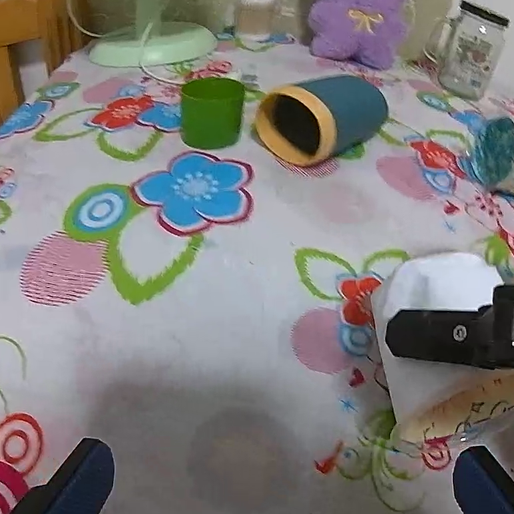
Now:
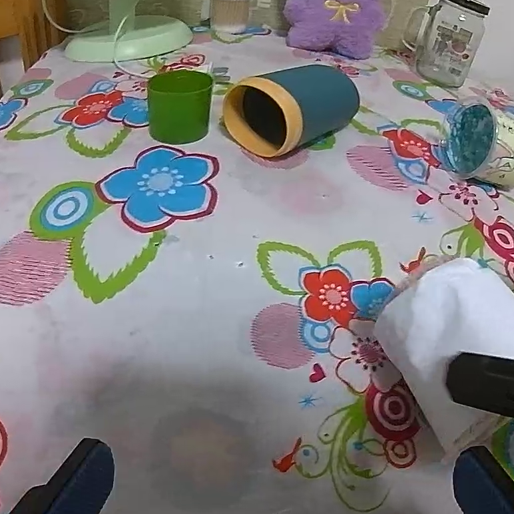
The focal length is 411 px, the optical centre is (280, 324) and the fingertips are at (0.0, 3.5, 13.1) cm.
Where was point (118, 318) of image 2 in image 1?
[158, 320]
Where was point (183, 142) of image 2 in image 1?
[216, 148]
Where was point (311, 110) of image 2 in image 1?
[344, 119]
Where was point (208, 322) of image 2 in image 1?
[248, 326]
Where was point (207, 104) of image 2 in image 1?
[239, 111]
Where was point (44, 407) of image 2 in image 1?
[81, 407]
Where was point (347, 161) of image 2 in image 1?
[376, 171]
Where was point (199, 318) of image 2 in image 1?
[239, 322]
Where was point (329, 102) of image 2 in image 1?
[360, 112]
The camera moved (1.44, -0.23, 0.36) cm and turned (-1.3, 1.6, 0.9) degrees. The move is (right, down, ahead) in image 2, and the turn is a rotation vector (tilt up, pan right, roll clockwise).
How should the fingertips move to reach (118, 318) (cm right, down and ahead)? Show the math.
Same point in image 1: (158, 320)
Lens distortion: too large to triangulate
Depth by eye ≈ 19.8 cm
Right of the camera ≈ -8.3 cm
Down from the camera ≈ -0.3 cm
From the fingertips = (right, down, depth) - fingertips = (-8.3, -0.3, 19.8) - (0.0, 3.5, 13.1) = (-8.3, -3.8, 6.7) cm
Between the fingers? no
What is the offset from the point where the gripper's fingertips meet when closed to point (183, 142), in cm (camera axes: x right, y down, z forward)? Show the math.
Same point in image 1: (216, 148)
Lens distortion: too large to triangulate
Depth by eye ≈ 29.4 cm
Right of the camera ≈ -7.7 cm
Down from the camera ≈ -14.4 cm
From the fingertips = (right, down, depth) - fingertips = (-7.7, -14.4, 29.4) - (0.0, 3.5, 13.1) = (-7.7, -17.9, 16.3) cm
Between the fingers? no
